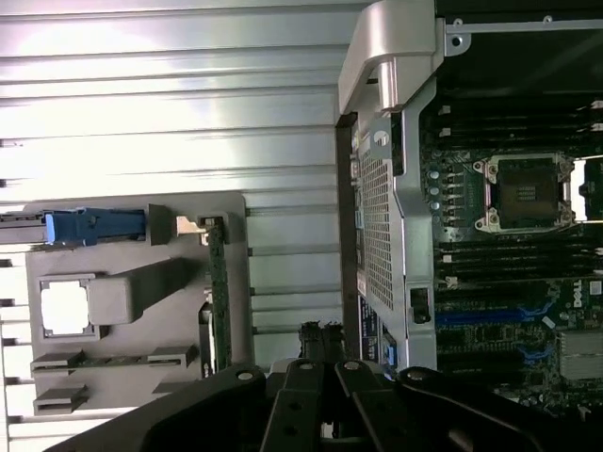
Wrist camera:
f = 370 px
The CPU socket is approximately 8.2 centimetres in width.
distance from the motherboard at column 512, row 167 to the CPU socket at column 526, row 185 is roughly 2.3 centimetres
